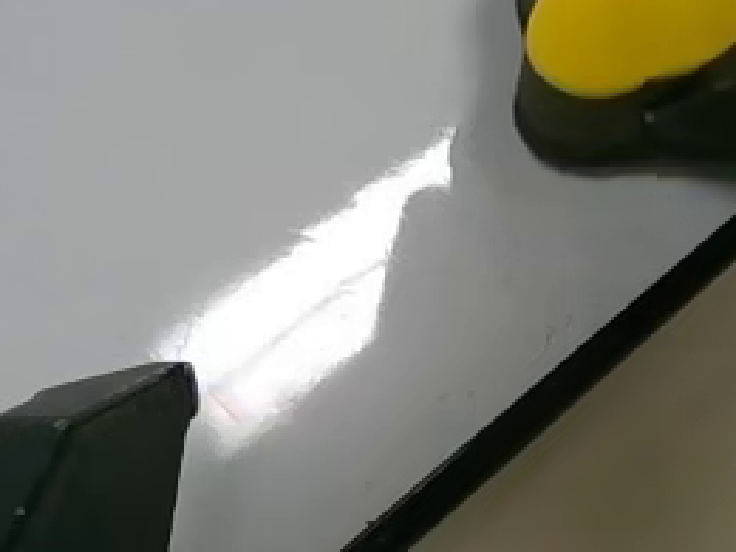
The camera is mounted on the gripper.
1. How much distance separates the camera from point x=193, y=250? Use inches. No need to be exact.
The depth of point x=193, y=250 is 6 inches.
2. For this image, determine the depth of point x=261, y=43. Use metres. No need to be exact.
From where the picture was taken, point x=261, y=43 is about 0.16 metres away.
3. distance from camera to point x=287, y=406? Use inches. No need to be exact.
Point x=287, y=406 has a depth from the camera of 5 inches.
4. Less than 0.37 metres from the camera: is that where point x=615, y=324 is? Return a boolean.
true
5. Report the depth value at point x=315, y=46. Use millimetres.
Seen from the camera, point x=315, y=46 lies at a depth of 161 millimetres.
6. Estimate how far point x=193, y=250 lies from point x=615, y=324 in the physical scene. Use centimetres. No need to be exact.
Point x=193, y=250 lies at a distance from point x=615, y=324 of about 6 centimetres.
